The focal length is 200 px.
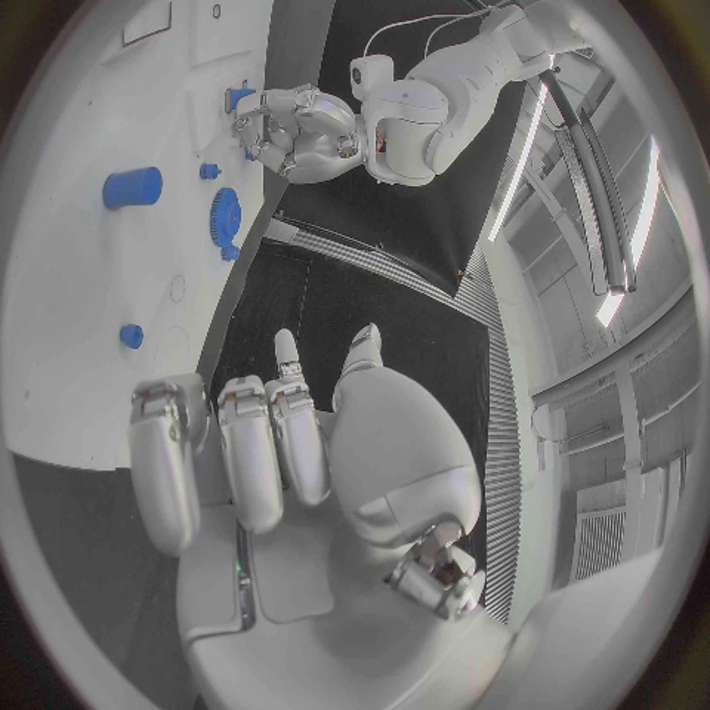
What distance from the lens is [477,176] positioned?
0.83 meters

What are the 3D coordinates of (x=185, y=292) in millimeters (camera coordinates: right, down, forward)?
(-177, -55, 171)

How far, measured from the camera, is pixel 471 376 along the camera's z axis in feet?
3.45

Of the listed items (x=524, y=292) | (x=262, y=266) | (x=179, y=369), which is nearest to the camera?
(x=179, y=369)

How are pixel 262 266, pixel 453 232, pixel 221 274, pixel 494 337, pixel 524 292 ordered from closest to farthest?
pixel 221 274 → pixel 262 266 → pixel 453 232 → pixel 494 337 → pixel 524 292

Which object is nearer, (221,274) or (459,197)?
(221,274)

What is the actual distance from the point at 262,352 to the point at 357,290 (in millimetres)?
476

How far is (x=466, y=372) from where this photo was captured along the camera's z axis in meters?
1.04

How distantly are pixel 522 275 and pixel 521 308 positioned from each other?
26.15 inches

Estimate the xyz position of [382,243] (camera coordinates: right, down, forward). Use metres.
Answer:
(0.193, -0.510, 1.064)

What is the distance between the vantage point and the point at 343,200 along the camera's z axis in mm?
932

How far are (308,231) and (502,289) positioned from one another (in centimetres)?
191.4

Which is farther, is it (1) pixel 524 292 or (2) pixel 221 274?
(1) pixel 524 292

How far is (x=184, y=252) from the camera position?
152 millimetres

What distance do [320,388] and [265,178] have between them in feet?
2.02

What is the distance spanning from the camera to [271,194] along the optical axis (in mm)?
375

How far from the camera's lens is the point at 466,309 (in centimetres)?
133.5

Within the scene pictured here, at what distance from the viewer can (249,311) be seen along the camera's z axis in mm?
742

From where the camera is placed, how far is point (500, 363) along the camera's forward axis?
1.28 metres

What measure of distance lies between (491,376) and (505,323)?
1.990 feet

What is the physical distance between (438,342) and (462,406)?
31.3 cm

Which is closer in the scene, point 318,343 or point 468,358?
point 318,343

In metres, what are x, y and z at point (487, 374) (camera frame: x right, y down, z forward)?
(0.898, 0.105, 1.109)
